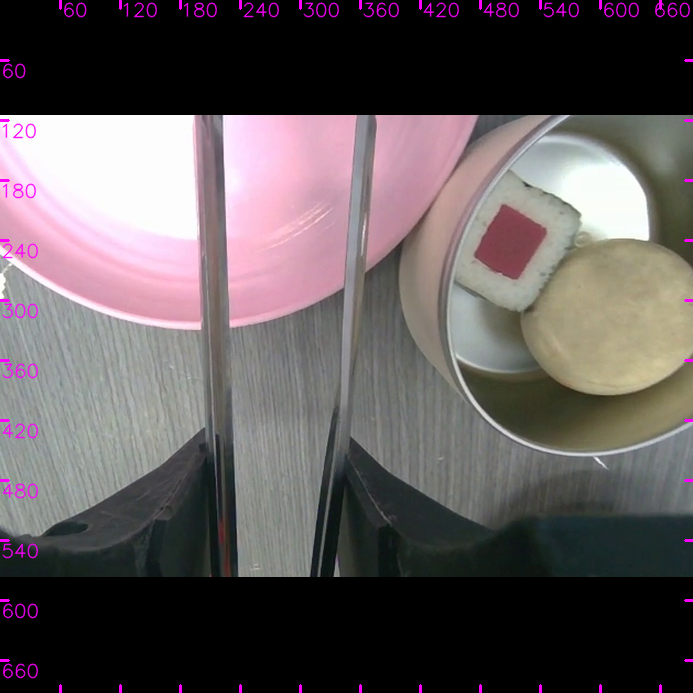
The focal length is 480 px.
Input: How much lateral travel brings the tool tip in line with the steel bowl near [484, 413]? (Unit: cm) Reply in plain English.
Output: The left/right displacement of the steel bowl near [484, 413] relative to the tool tip is 6.8 cm to the right.
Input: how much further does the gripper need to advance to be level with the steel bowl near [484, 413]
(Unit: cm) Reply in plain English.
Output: The approach-axis offset between the TCP and the steel bowl near [484, 413] is 1.0 cm.
